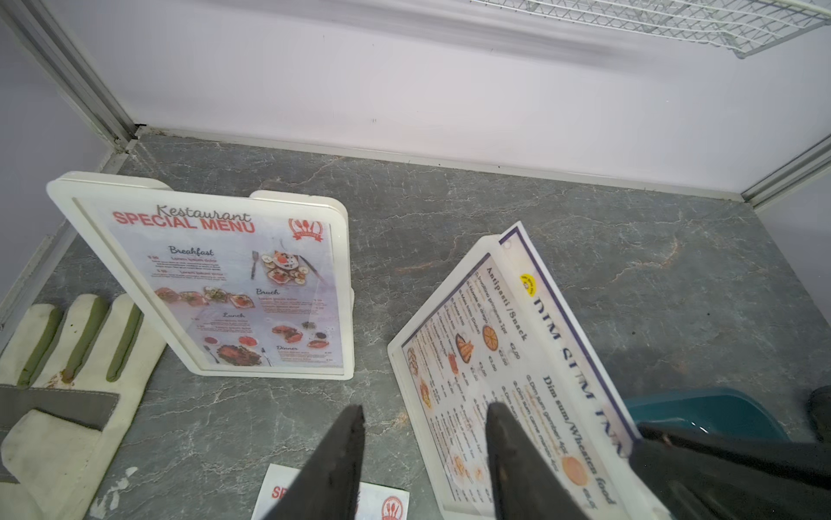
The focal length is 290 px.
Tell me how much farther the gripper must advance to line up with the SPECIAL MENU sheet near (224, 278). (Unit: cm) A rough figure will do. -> Around 13 cm to go.
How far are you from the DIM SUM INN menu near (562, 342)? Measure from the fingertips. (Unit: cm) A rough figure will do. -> The fingertips are 9 cm from the DIM SUM INN menu near (562, 342).
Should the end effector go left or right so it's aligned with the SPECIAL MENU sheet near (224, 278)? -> Left, that's it.
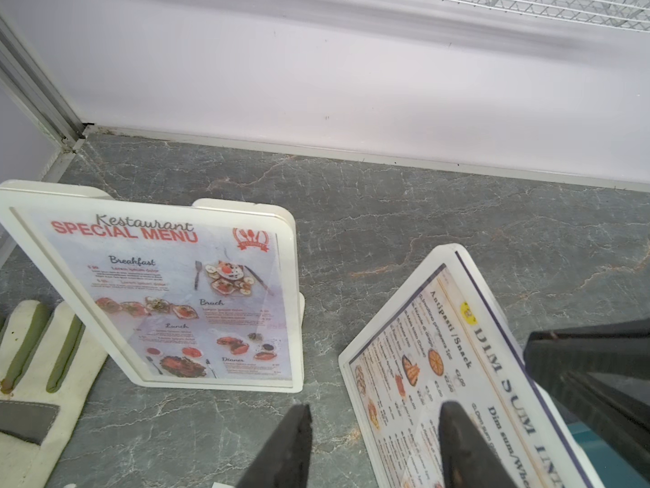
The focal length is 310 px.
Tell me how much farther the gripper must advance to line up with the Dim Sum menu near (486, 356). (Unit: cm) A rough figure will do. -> Around 6 cm to go.
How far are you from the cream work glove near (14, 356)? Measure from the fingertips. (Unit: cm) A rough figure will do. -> The fingertips are 41 cm from the cream work glove near (14, 356).
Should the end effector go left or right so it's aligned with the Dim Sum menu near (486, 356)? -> Right, that's it.
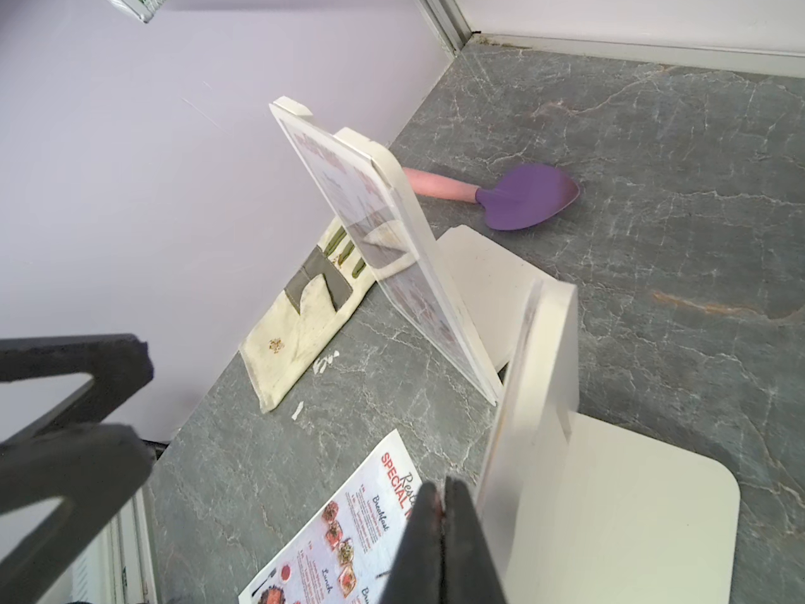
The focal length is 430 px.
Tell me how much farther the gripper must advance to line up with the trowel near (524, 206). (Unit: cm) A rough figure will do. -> Around 32 cm to go.
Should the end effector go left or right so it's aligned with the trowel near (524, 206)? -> Right, that's it.
